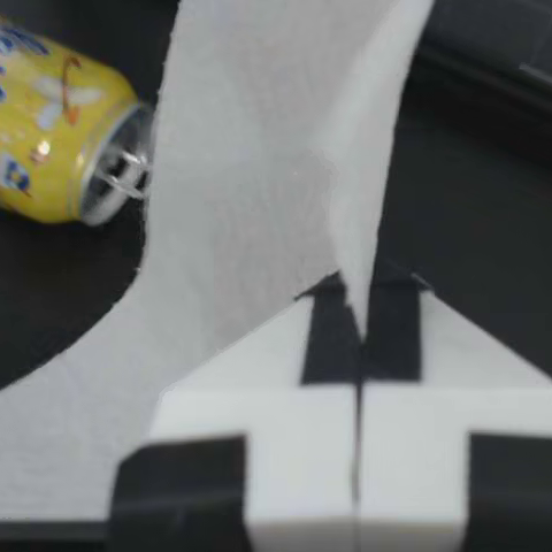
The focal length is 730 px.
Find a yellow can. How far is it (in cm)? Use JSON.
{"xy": [55, 138], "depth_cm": 27.1}
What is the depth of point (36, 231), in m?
0.31
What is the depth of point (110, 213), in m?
0.30
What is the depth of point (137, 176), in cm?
29.6
